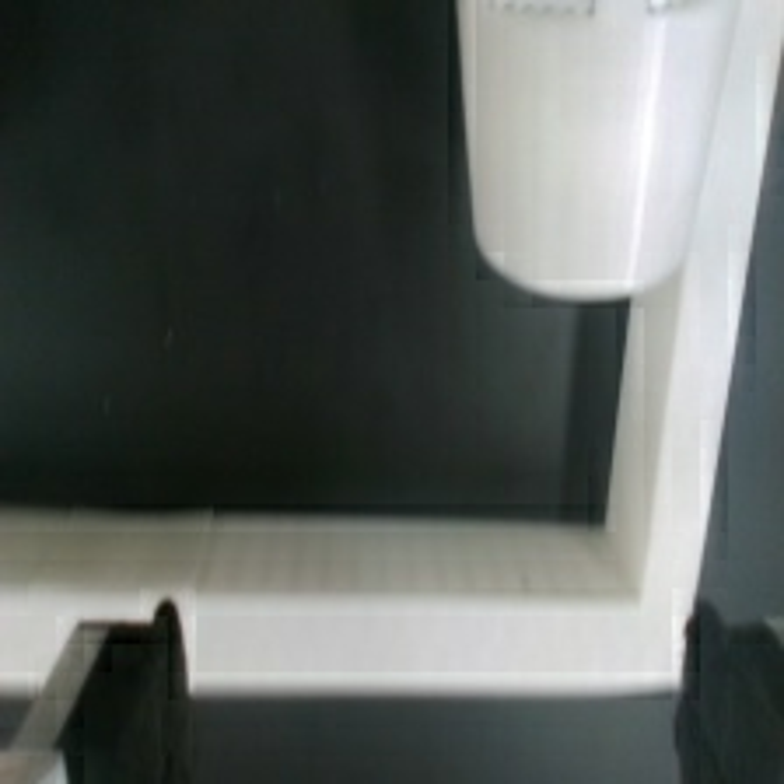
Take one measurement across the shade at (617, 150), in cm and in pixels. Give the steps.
True span ~ 5.8 cm
Edge pixels: (467, 150), (708, 150)
Span in the image = 708 - 467 = 241 px
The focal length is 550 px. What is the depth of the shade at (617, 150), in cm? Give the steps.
Distance from the camera = focal length * true span / span in the image = 550 * 5.8 / 241 = 13.2 cm
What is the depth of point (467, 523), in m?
0.207
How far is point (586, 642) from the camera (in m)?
0.191
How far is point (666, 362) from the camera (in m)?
0.181
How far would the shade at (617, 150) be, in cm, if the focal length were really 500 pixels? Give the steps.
Distance from the camera = focal length * true span / span in the image = 500 * 5.8 / 241 = 12.0 cm
